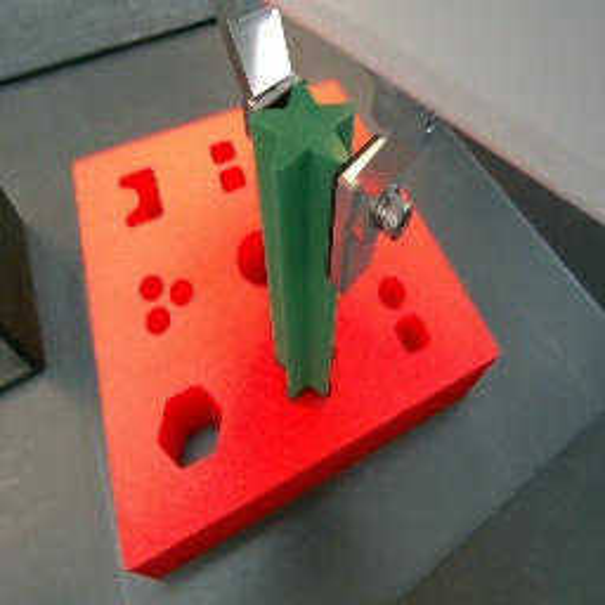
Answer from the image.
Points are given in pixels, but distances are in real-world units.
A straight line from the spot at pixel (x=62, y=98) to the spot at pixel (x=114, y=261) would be 0.242 metres long.
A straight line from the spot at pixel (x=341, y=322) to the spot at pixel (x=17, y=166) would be 0.333 metres long.
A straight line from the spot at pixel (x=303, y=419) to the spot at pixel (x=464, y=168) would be 0.275 metres long.
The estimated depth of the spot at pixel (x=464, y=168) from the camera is 0.368 metres.
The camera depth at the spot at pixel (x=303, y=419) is 0.208 metres.
